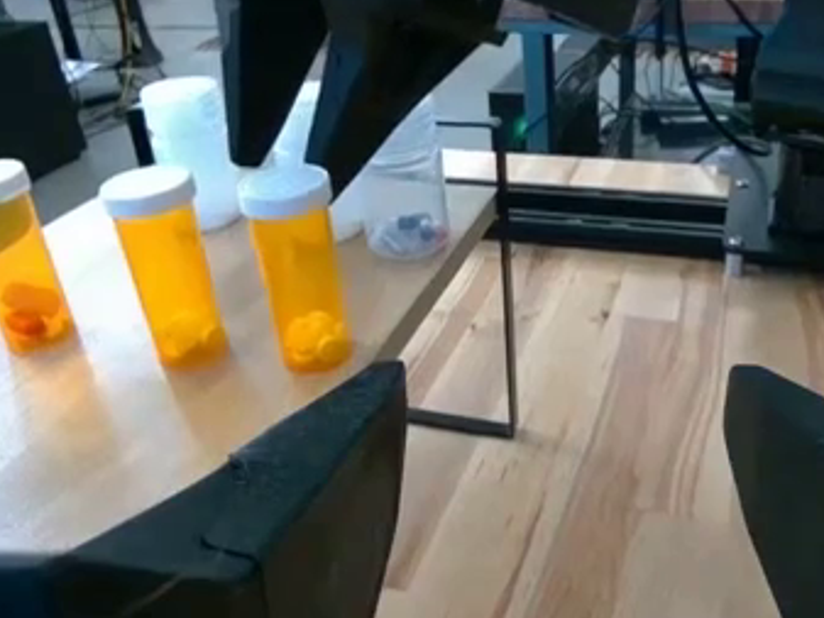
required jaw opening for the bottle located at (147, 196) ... 2.1 cm
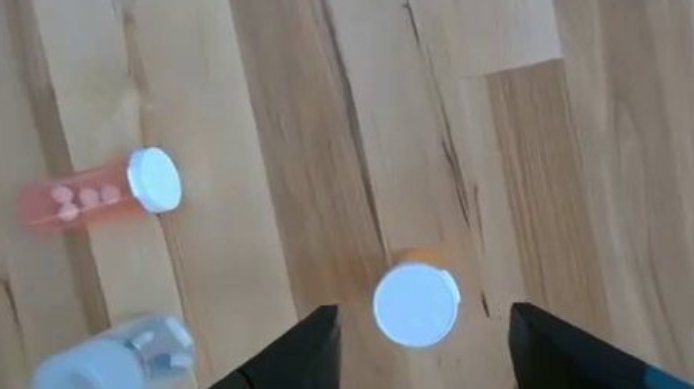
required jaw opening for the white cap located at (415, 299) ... 2.6 cm
